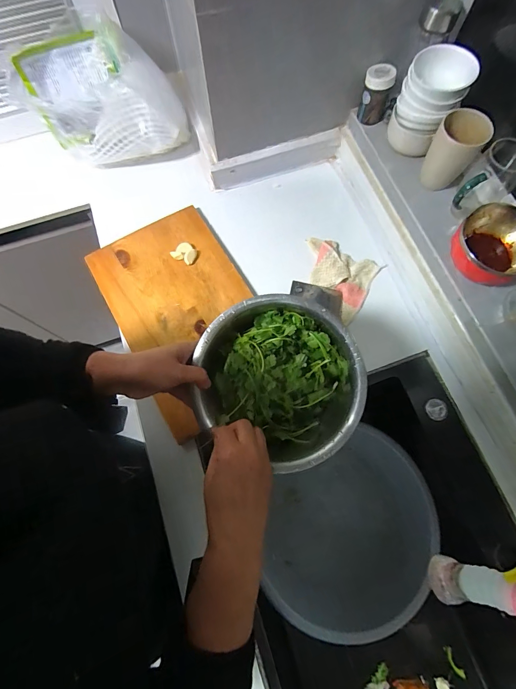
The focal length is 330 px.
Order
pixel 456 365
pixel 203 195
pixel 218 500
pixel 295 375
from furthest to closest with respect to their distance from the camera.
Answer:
pixel 203 195, pixel 456 365, pixel 295 375, pixel 218 500

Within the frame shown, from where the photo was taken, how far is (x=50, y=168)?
81.6cm

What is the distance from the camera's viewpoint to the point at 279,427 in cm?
45.2

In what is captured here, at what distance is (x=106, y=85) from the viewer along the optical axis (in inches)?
23.68

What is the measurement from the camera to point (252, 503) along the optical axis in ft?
1.036

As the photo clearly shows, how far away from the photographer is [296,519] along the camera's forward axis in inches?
27.28

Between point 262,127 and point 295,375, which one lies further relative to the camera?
point 262,127

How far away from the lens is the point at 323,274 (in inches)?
24.94

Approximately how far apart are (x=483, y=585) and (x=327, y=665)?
20.70 inches

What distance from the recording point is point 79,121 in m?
0.642

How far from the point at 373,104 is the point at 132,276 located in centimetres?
55.7

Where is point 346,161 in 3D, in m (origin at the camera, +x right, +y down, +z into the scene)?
(0.192, -0.395, 0.707)

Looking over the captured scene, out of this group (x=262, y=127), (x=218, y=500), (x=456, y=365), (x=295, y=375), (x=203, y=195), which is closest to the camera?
(x=218, y=500)

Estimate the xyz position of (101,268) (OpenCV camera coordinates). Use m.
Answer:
(-0.308, -0.149, 0.643)

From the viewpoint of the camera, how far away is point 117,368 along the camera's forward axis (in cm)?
35.8

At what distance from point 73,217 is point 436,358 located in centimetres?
82.1

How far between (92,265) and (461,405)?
2.427 ft

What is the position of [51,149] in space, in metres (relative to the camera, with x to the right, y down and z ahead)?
(-0.487, -0.458, 0.769)

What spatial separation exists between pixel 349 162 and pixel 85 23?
56.0 cm

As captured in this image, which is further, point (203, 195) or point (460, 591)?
point (203, 195)

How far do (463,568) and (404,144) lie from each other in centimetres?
64.5

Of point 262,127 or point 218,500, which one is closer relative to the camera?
point 218,500

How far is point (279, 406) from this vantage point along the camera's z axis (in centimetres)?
44.6
